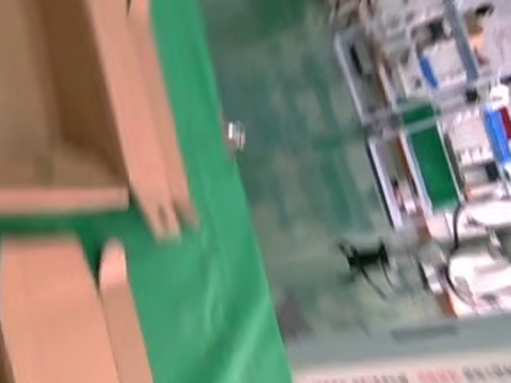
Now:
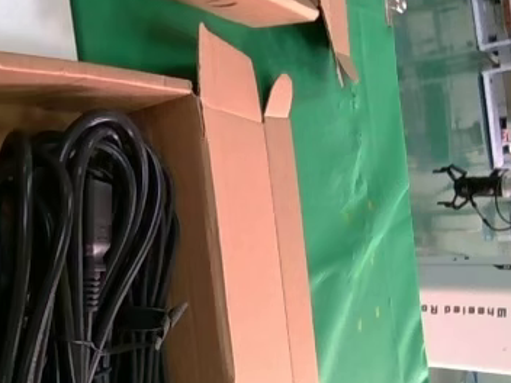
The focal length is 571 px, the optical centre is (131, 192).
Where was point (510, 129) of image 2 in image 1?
[402, 189]
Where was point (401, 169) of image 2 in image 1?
[260, 286]
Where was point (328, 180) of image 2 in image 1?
[178, 320]
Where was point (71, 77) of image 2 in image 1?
out of view
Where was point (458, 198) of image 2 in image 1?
[353, 270]
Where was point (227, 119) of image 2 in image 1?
[45, 312]
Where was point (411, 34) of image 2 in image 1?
[302, 112]
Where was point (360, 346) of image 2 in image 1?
out of view
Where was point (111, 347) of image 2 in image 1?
out of view
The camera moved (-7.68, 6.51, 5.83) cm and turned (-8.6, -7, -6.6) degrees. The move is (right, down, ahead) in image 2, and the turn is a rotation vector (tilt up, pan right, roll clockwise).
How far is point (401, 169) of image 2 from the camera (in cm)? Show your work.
In image 1: (260, 286)
Lens distortion: small
With the camera's turn undone = (260, 286) rotated by (8.6, 7, 6.6) degrees = (326, 220)
Disparity in x = 326 - 401 = -75 px
Pixels from centre = 326 - 131 = 195 px
Depth = (focal length * move right - pixels from centre * move ahead) / disparity = (571 * (-7.68) - 195 * 5.83) / (-75) = (-4385.28 - 1136.85) / (-75) = -5522.13 / (-75) = 73.6 cm
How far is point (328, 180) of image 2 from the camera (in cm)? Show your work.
In image 1: (178, 320)
Lens distortion: small
With the camera's turn undone = (178, 320) rotated by (8.6, 7, 6.6) degrees = (237, 242)
Disparity in x = 237 - 328 = -91 px
Pixels from centre = 237 - 131 = 106 px
Depth = (focal length * move right - pixels from centre * move ahead) / disparity = (571 * (-7.68) - 106 * 5.83) / (-91) = (-4385.28 - 617.98) / (-91) = -5003.26 / (-91) = 55.0 cm
